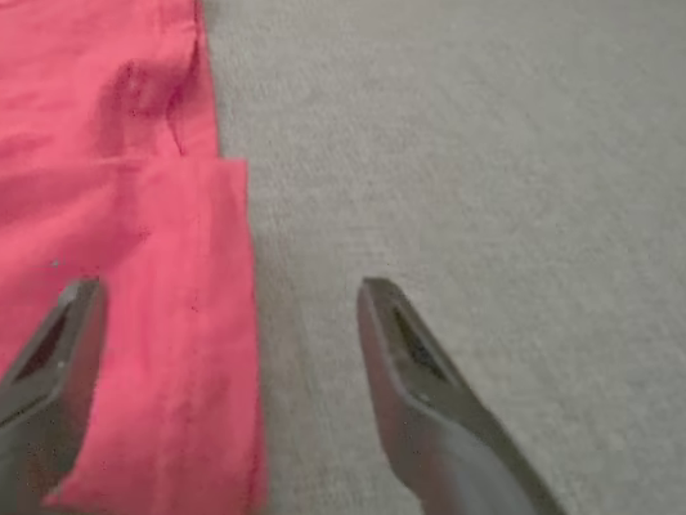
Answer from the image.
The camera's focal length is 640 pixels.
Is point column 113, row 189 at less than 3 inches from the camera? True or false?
False
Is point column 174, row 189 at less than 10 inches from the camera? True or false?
True
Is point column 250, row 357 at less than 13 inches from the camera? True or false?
True
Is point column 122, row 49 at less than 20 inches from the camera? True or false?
True
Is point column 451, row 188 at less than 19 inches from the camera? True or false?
True
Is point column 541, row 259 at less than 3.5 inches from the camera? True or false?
False
